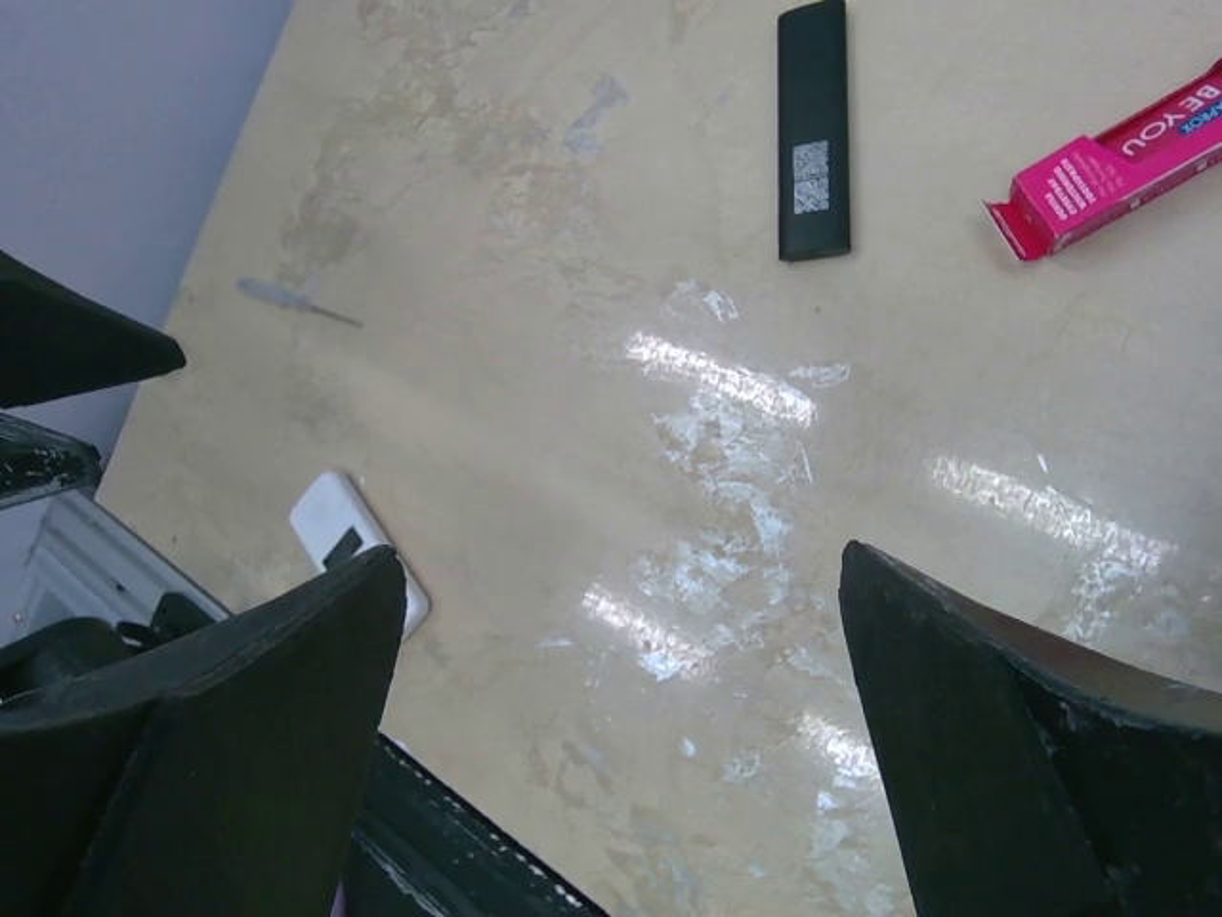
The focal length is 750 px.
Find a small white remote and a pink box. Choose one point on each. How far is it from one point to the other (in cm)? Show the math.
Small white remote: pixel (333, 520), depth ≈ 52.4 cm
Pink box: pixel (1093, 182), depth ≈ 33.8 cm
Offset across the image ≈ 44.9 cm
Depth offset = 52.4 - 33.8 = 18.6 cm
Straight-line distance = sqrt(offset across the image^2 + depth offset^2) = sqrt(44.9^2 + 18.6^2) = 48.6 cm
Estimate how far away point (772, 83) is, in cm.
44.6
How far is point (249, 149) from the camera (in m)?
0.644
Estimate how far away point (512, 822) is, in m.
0.456
